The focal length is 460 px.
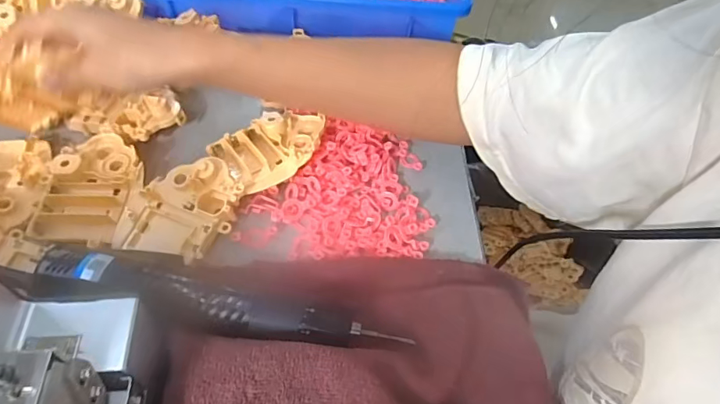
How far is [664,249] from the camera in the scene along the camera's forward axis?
0.242 m

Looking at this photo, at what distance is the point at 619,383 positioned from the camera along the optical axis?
25.3 centimetres

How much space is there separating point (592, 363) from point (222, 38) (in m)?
0.316

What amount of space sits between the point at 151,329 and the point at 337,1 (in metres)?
0.351

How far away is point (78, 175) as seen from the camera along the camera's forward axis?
359 mm

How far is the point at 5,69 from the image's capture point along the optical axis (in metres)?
0.326

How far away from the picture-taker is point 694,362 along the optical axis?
8.47 inches

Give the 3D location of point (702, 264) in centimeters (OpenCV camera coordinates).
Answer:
(16.2, 3.0, 21.8)

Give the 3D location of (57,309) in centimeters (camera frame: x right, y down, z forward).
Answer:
(-15.4, 5.5, 23.5)

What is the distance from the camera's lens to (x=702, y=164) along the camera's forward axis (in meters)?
0.220

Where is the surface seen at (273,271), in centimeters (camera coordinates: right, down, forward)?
(-6.1, 4.9, 32.3)

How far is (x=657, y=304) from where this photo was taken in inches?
9.36

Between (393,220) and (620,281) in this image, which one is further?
(393,220)

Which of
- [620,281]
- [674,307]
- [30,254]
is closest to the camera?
[674,307]

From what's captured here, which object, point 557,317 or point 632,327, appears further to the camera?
point 557,317

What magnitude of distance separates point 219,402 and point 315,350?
5.7cm

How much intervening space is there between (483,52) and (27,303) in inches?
12.27

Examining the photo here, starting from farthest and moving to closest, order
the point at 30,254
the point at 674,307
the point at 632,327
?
1. the point at 30,254
2. the point at 632,327
3. the point at 674,307

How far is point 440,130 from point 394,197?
0.218ft

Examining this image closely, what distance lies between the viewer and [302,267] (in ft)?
1.082

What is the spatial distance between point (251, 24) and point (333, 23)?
86 mm

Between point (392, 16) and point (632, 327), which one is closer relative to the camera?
point (632, 327)

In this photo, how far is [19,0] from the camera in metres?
0.444
